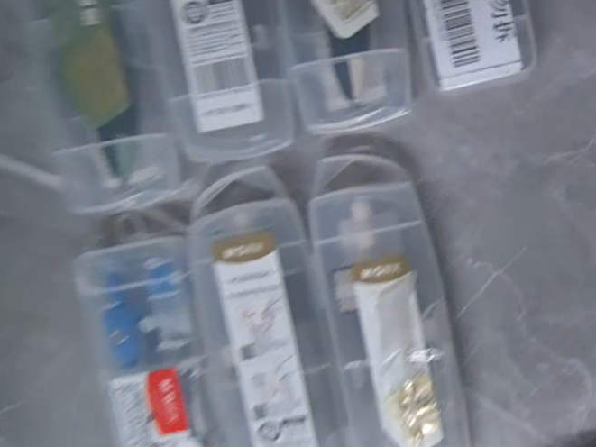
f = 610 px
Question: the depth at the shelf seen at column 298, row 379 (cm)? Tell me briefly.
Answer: I don't see the shelf anywhere in the frame.

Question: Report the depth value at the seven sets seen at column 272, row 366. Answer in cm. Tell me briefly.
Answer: Around 24.8 cm.

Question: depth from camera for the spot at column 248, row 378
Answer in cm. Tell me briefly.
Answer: The depth is 25.1 cm.

